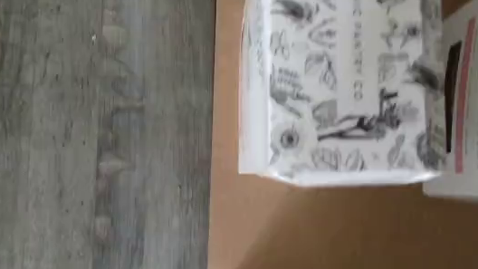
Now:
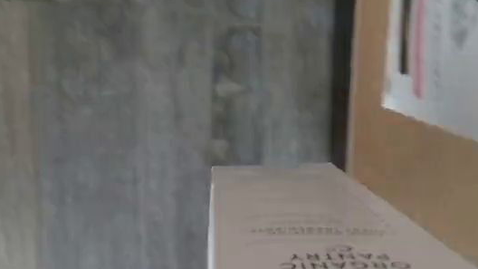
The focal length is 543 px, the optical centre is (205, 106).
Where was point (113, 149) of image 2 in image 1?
out of view
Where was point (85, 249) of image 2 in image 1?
out of view
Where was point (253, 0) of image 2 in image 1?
[137, 82]
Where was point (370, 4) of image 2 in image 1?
[223, 73]
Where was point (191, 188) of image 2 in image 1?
out of view
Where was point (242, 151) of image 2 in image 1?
[124, 230]
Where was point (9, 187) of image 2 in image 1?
out of view
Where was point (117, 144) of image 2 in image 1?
out of view
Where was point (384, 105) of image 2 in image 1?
[240, 167]
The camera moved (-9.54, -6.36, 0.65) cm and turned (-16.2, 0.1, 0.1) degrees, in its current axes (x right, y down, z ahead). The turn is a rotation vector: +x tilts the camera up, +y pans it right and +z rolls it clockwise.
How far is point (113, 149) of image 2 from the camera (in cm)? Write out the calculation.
Same point in image 1: out of view, so can't triangulate
Depth by eye ~ 43.9 cm
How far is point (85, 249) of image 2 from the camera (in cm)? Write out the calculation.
Same point in image 1: out of view, so can't triangulate
Depth by eye ~ 45.0 cm
